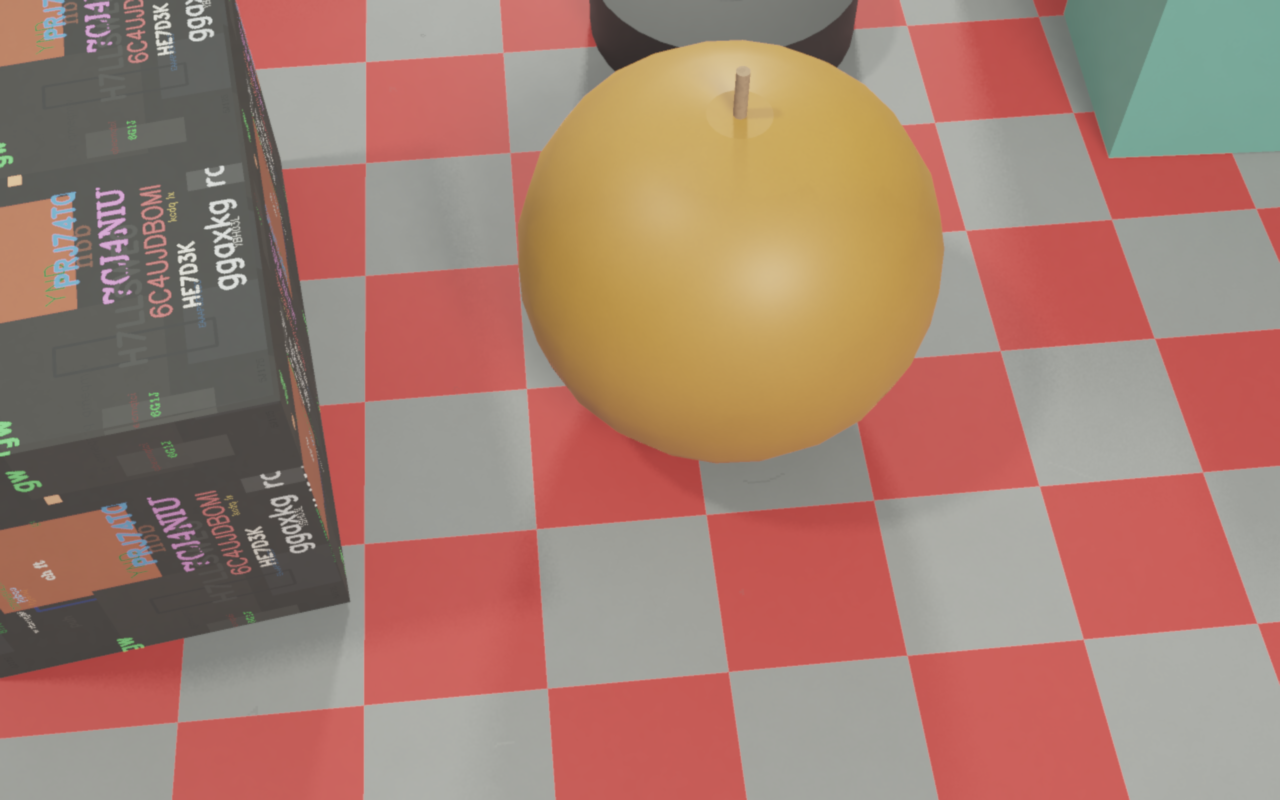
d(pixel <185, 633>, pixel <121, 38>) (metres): 0.113
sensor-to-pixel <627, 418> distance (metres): 0.280
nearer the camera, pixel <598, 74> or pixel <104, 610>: pixel <104, 610>
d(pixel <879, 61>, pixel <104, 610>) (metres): 0.227
